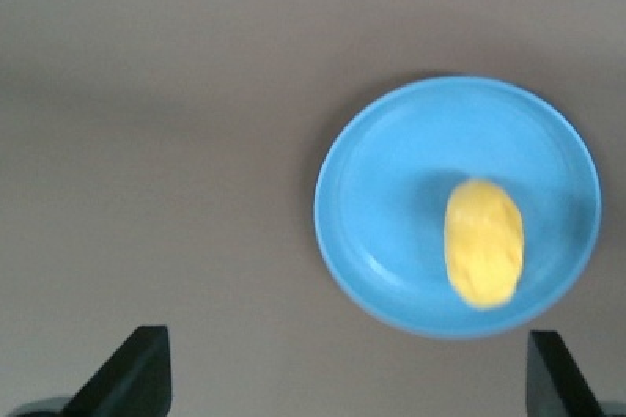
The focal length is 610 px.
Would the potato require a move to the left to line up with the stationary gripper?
Yes
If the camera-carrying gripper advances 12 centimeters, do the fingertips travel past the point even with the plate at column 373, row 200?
No
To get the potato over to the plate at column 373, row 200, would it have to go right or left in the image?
Left
